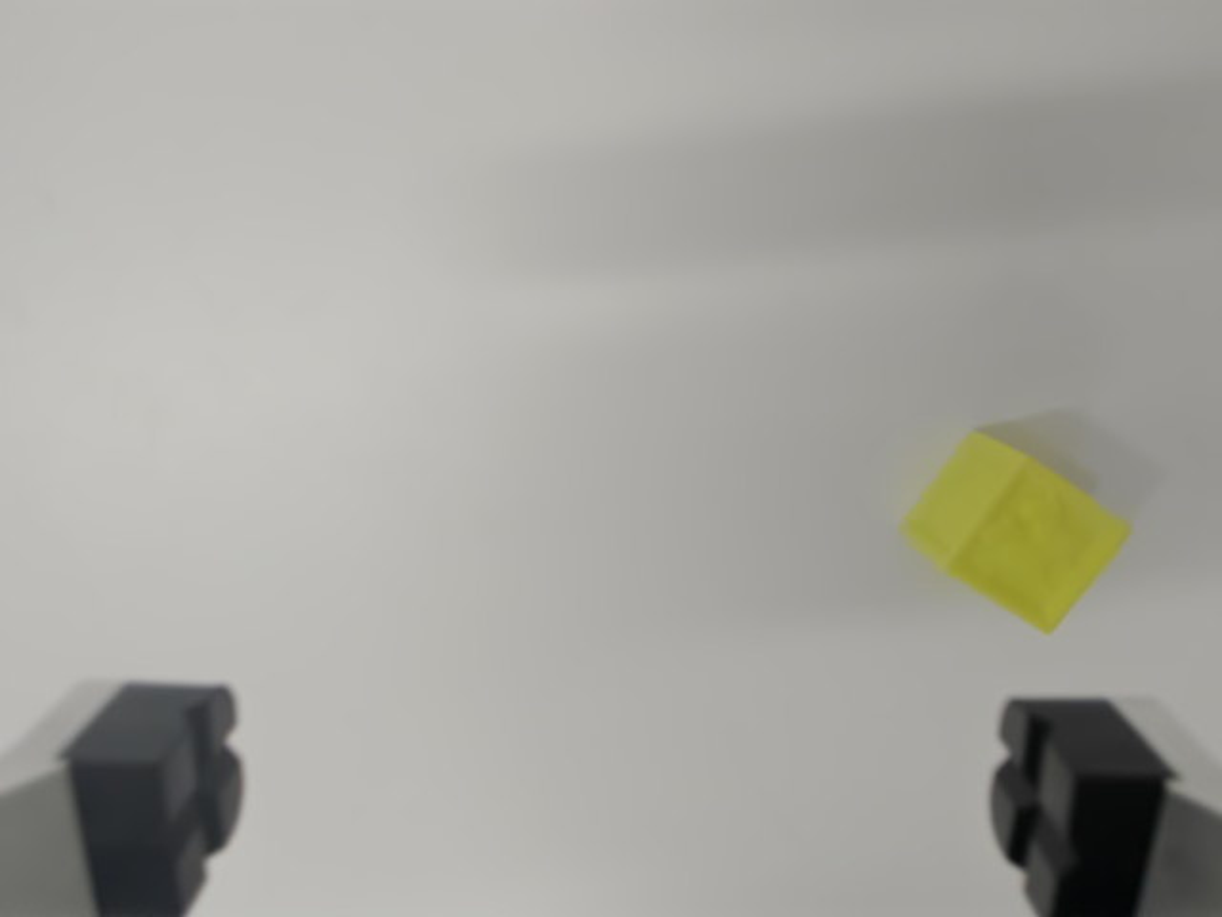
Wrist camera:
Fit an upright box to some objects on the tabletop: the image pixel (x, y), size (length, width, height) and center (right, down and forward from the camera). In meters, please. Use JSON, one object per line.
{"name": "yellow cube", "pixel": [993, 518], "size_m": [0.062, 0.053, 0.056], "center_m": [0.162, 0.026, 0.398]}

